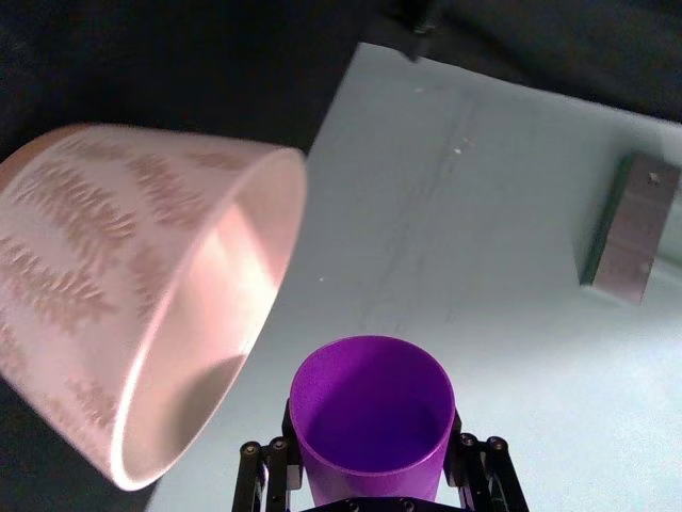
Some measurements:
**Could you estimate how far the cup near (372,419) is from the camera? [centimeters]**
16.6 cm

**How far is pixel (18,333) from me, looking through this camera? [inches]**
4.8 in

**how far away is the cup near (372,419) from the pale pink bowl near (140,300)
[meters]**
0.102 m

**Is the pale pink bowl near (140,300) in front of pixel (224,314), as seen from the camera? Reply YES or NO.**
YES

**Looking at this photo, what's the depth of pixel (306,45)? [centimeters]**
33.6 cm

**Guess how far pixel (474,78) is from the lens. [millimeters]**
803 mm

